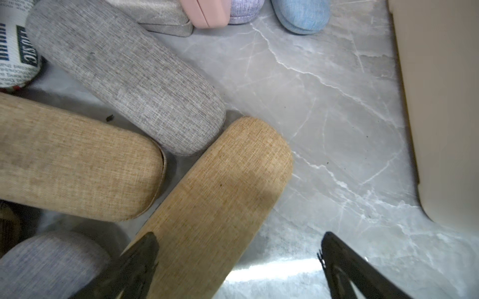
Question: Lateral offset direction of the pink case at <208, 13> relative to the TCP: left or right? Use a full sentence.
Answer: To bring the tool in line with the pink case at <208, 13>, nudge it left.

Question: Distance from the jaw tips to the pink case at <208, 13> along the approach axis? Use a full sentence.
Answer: For the fingertips to be even with the pink case at <208, 13>, the arm must advance 8 centimetres.

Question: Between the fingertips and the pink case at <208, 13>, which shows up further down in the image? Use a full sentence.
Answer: The fingertips are further down in the image.

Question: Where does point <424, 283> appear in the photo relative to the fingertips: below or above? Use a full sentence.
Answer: Point <424, 283> appears below the fingertips in the photo.

